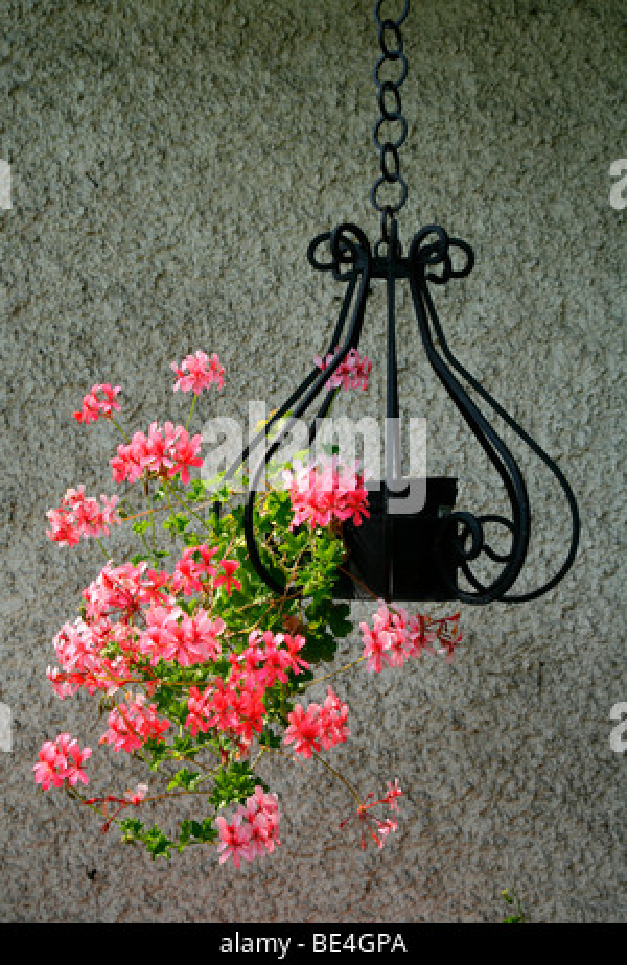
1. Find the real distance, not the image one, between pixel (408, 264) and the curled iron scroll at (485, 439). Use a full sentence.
The segment joining pixel (408, 264) and the curled iron scroll at (485, 439) has a length of 0.7 feet.
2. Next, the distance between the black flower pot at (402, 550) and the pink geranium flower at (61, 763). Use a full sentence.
distance from the black flower pot at (402, 550) to the pink geranium flower at (61, 763) is roughly 1.5 feet
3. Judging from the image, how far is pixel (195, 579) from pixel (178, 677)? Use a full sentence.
Measured in 3D, the distance from pixel (195, 579) to pixel (178, 677) is 0.5 feet.
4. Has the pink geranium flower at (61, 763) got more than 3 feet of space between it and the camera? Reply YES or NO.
YES
